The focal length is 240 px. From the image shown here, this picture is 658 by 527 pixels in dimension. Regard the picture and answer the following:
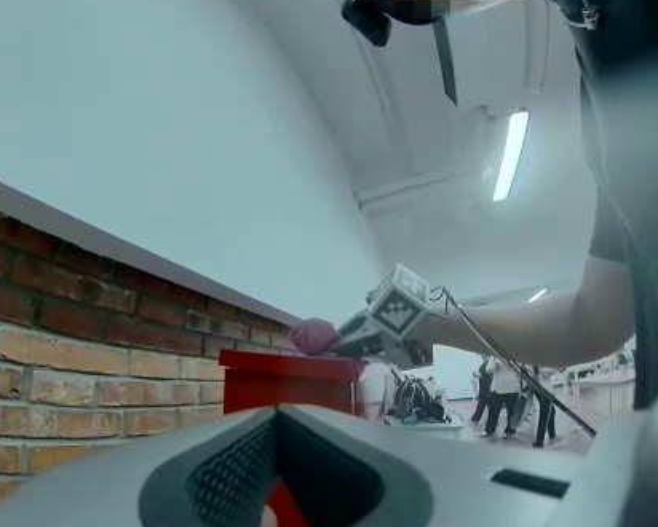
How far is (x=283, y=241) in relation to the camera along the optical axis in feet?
2.442

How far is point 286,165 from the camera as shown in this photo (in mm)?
900

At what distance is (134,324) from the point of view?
35.5 cm

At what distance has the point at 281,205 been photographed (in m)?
0.785

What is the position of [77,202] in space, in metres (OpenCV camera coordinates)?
(-0.310, -0.089, 0.201)

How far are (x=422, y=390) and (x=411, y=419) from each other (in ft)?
0.901

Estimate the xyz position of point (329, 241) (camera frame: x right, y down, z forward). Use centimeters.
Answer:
(0.6, -11.1, 124.1)

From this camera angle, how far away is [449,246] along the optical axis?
358.6 cm

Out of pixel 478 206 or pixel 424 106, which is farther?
pixel 478 206

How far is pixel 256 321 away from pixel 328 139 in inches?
64.92

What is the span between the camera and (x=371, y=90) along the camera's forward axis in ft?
5.715

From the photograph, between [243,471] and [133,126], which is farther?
[133,126]

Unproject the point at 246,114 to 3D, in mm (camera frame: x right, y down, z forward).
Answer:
(-241, -484, 679)

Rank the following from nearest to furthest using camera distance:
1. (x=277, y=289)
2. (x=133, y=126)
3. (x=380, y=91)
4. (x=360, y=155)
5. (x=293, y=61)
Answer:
(x=133, y=126) → (x=277, y=289) → (x=293, y=61) → (x=380, y=91) → (x=360, y=155)

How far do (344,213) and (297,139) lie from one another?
71.7 centimetres

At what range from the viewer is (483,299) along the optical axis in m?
3.445

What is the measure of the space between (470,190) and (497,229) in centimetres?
96.3

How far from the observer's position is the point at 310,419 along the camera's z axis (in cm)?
8.6

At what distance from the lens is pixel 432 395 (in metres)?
1.990

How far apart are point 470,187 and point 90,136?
130.15 inches

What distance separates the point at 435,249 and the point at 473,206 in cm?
88.1

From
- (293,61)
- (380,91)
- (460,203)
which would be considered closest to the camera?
(293,61)
